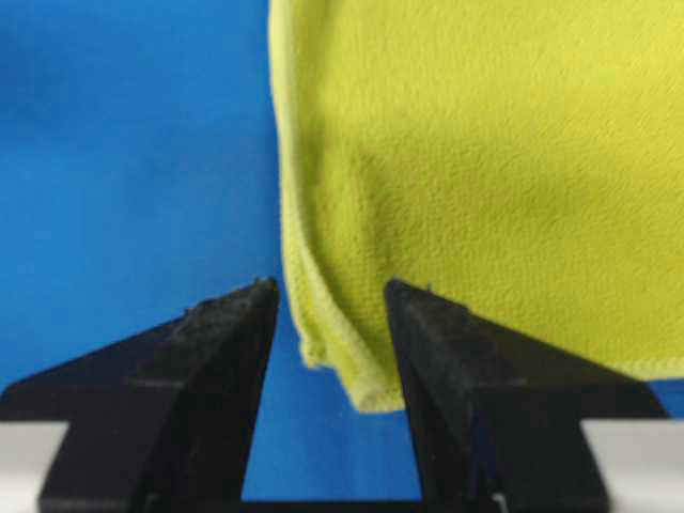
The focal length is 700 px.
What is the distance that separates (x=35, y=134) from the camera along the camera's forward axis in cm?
25.7

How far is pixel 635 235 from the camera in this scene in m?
0.199

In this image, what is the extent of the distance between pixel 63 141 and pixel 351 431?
0.148 meters

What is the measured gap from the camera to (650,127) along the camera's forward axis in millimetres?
203

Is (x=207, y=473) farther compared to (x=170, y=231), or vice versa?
(x=170, y=231)

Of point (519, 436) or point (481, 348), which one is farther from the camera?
point (481, 348)

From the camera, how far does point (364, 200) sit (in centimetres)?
21.2

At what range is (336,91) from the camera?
22.2cm

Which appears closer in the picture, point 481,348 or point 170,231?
point 481,348

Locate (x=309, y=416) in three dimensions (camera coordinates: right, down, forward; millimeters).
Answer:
(-9, 48, 220)

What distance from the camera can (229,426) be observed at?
12.2 centimetres

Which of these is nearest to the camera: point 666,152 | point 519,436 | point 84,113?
point 519,436

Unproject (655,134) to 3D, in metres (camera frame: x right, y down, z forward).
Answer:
(0.093, -0.039, 0.202)

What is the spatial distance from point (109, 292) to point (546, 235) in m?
0.147

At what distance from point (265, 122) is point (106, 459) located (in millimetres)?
176

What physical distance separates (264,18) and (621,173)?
0.131 metres

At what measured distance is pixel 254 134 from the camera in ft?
0.782

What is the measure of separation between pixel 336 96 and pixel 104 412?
161 millimetres

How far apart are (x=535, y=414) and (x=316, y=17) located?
175 mm

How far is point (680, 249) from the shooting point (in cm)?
19.5

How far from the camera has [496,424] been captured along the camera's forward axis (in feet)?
0.255

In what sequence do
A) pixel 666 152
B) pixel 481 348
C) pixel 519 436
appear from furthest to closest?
pixel 666 152, pixel 481 348, pixel 519 436

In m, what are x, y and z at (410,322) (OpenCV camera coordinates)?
(0.013, 0.010, 0.120)
